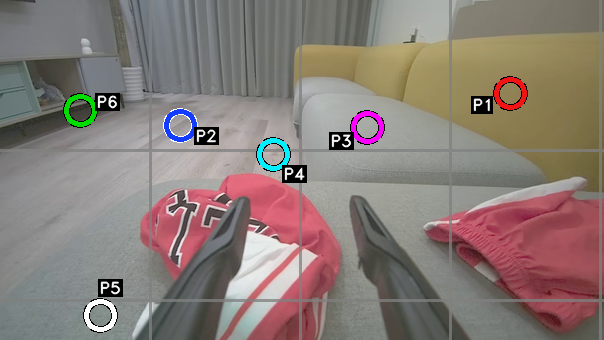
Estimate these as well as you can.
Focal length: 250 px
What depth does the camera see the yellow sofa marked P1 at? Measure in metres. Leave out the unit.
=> 0.80
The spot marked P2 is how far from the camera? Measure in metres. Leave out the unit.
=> 2.03
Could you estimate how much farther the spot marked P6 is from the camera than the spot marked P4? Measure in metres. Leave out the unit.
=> 0.82
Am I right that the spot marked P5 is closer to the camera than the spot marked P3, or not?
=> yes
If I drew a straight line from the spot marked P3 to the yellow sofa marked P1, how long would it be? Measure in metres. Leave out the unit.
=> 0.48
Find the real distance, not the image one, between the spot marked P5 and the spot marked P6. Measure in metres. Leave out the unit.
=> 3.02
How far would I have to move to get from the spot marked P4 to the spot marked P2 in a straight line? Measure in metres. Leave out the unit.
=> 0.99
